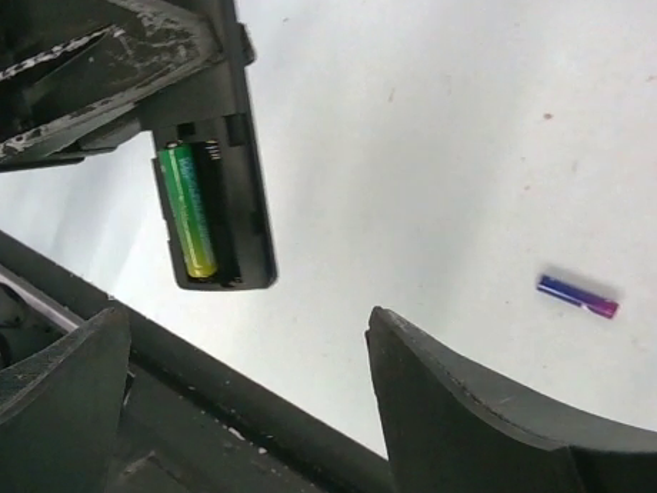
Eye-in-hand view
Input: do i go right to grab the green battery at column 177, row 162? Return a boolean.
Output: false
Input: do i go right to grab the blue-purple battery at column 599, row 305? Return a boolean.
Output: true
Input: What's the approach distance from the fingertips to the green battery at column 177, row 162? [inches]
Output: 2.1 inches
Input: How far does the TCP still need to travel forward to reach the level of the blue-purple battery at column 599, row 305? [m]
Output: 0.099 meters
